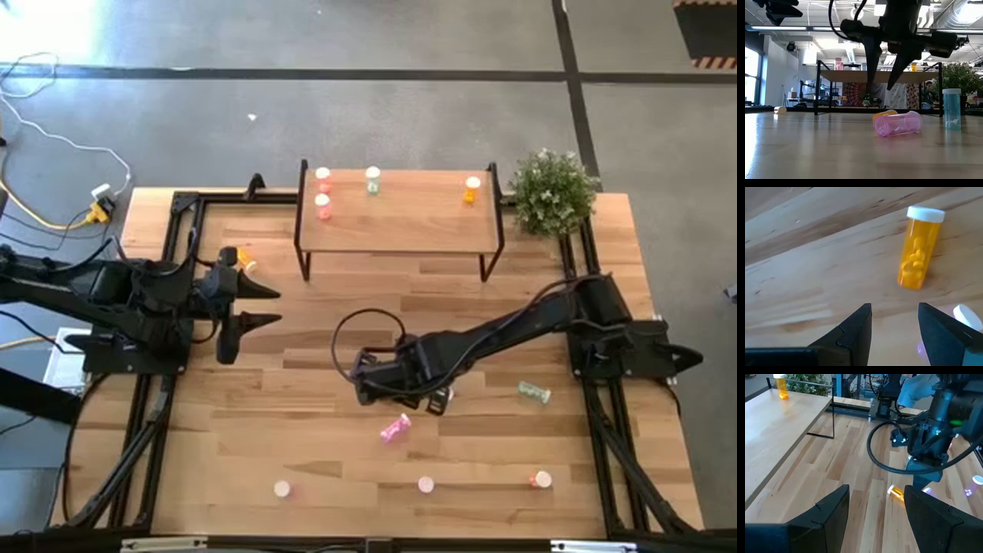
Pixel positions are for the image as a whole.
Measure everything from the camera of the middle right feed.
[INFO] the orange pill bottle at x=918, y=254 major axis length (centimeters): 6.7
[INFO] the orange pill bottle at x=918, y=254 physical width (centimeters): 2.4
